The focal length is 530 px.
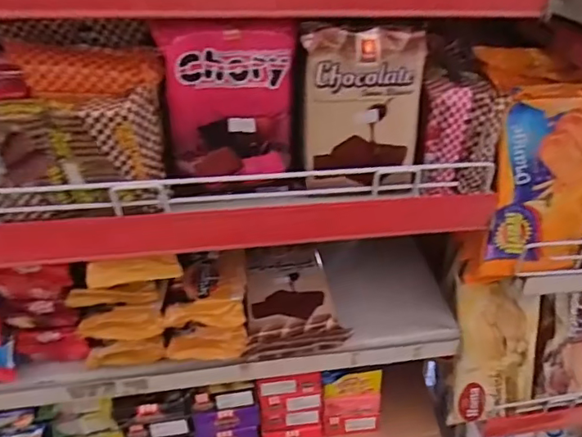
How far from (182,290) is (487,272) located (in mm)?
323

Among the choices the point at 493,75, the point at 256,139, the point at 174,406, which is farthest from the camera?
the point at 174,406

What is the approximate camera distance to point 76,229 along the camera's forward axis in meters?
0.489

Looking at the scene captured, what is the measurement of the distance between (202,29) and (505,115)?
10.39 inches

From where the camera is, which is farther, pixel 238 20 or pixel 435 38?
pixel 435 38

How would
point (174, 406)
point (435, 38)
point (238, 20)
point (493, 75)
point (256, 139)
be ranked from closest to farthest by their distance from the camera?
point (238, 20), point (256, 139), point (493, 75), point (435, 38), point (174, 406)

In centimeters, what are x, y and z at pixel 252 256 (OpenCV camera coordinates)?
(-4.7, 4.8, 67.7)

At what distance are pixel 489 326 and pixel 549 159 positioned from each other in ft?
0.748

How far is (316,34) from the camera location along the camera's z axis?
1.355ft

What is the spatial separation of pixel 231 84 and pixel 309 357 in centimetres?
31.9

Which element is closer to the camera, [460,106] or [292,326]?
[460,106]

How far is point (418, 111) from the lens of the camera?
0.456 metres

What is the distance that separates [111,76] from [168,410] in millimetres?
391

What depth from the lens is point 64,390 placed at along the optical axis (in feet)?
1.962

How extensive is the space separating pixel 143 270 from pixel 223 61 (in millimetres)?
207

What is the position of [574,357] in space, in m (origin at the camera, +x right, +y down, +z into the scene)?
(0.369, 0.180, 0.653)

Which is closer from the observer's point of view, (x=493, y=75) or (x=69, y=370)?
(x=493, y=75)

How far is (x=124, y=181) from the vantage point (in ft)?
1.485

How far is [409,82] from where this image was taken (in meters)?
0.429

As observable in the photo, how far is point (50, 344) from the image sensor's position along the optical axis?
1.911 ft

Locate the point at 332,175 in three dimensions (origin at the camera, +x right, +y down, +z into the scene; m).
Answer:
(0.039, -0.040, 0.489)

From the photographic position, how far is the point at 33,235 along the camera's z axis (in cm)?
48.5

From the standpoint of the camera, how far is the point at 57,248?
0.491 meters
